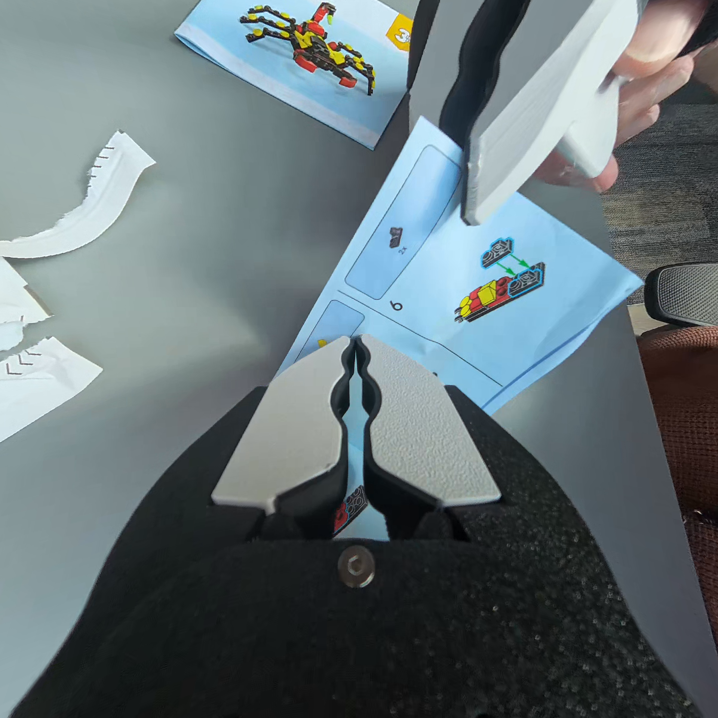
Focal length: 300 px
Query: Guess how far point [689, 209] is from the lens.
Result: 1.134 m
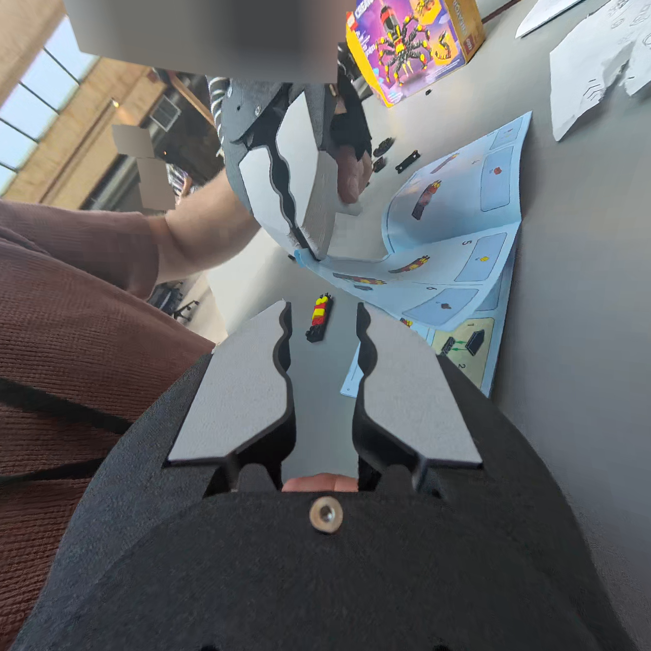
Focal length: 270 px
Query: Guess how far point [537, 175] is from the lens.
Result: 0.187 m
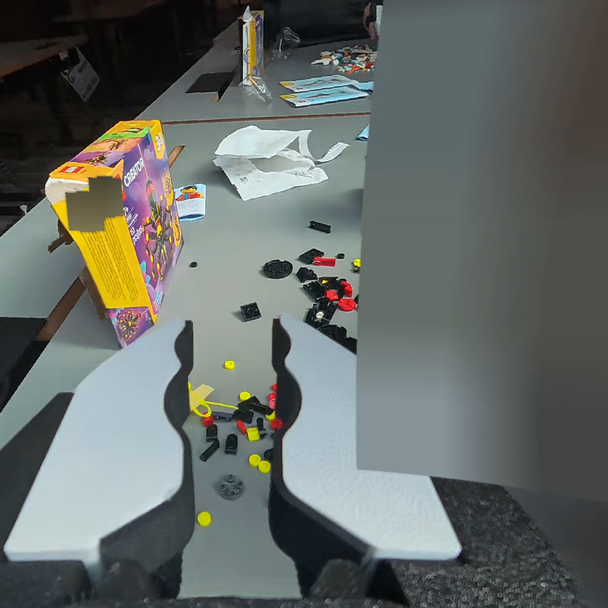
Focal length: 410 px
Query: Guess how far point [56, 550] is from the lens.
Result: 0.052 m
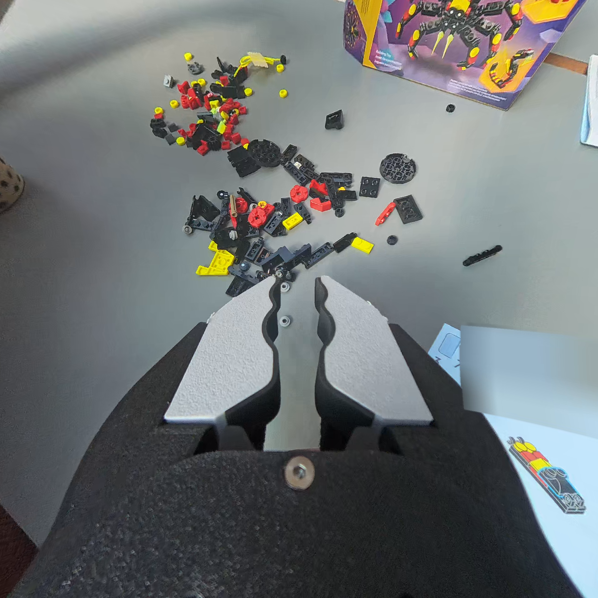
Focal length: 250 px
Query: Guess how far point [495, 10] is from the lens.
Result: 0.198 m
